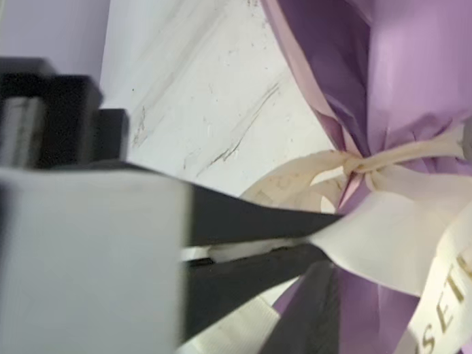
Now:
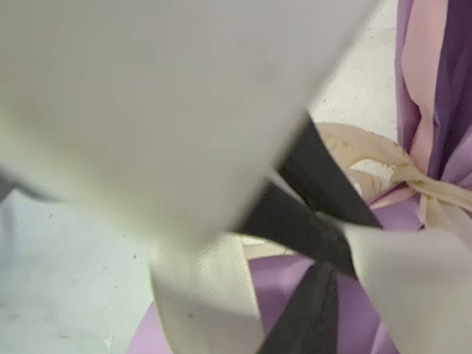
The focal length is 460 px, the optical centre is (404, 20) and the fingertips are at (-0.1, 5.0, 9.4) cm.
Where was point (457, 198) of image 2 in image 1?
[389, 158]
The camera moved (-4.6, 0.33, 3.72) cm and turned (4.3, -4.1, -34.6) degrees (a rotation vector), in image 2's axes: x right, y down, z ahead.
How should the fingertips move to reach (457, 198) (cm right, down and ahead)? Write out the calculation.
Same point in image 1: (389, 158)
Lens distortion: small
Without the rotation = (389, 158) rotated by (-4.3, 4.1, 34.6) degrees = (333, 169)
Shift in x = 333 − 457 = -124 px
Pixels from centre = 333 − 404 = -71 px
Depth = (focal length × move right − pixels from centre × move ahead) / shift = (460 × (-4.6) − (-71) × 3.72) / (-124) = (-2116 − (-264.12)) / (-124) = -1851.88 / (-124) = 14.9 cm
Right of the camera ≈ 1.7 cm
Down from the camera ≈ 5.5 cm
From the fingertips = (right, down, depth) − fingertips = (1.7, 5.5, 14.9) − (-0.1, 5.0, 9.4) = (1.8, 0.5, 5.5) cm
Between the fingers? no
